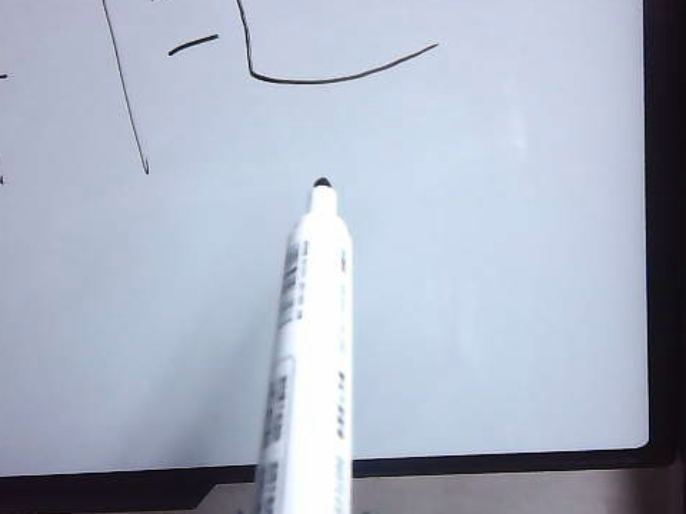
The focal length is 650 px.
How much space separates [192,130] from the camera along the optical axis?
372 mm

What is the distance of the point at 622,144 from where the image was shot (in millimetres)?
335

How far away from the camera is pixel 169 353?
0.444 meters

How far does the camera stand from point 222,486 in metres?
0.491

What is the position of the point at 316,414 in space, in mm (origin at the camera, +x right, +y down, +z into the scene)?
(-4, 25, 103)

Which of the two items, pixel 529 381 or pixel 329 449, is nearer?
pixel 329 449

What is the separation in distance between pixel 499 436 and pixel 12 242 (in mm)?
343

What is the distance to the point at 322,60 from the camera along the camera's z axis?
342mm

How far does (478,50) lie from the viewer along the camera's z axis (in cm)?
32.7

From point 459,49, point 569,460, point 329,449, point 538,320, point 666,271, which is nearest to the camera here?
point 329,449

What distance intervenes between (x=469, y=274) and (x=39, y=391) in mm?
323

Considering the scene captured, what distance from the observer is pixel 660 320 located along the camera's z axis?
1.214ft

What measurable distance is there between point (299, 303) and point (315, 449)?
3.4cm

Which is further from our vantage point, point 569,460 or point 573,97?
point 569,460

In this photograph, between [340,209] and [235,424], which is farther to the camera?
[235,424]

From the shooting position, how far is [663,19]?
0.302 m

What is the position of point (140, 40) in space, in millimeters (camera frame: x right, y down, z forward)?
(-107, -115, 355)

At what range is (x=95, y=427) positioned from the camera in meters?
0.486

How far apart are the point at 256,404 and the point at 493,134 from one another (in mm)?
243

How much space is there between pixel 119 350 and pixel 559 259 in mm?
295

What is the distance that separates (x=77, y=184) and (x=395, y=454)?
0.891 feet

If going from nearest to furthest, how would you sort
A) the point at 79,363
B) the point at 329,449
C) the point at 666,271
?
the point at 329,449, the point at 666,271, the point at 79,363

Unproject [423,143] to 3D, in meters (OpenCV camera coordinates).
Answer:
(0.044, -0.062, 0.352)
